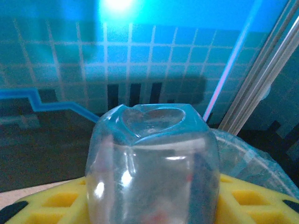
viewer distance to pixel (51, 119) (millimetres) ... 344
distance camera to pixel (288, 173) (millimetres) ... 372
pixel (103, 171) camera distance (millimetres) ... 60
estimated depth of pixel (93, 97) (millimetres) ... 341
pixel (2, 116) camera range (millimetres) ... 312
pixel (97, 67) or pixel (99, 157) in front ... pixel (99, 157)
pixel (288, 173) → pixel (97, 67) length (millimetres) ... 428
